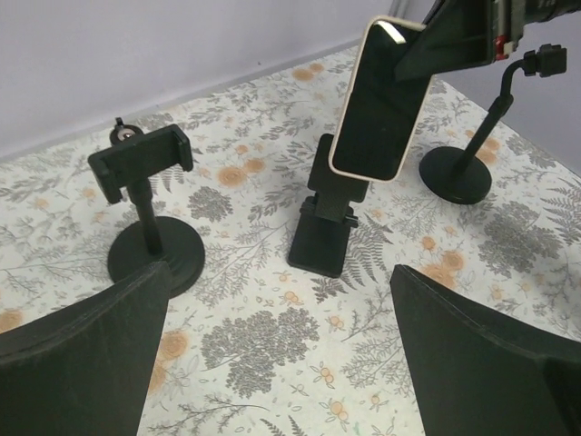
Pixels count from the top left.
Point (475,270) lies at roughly 521 millimetres from the camera.
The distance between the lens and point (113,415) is 101 millimetres.
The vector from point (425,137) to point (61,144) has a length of 576 millimetres.
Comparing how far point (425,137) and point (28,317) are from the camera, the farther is point (425,137).
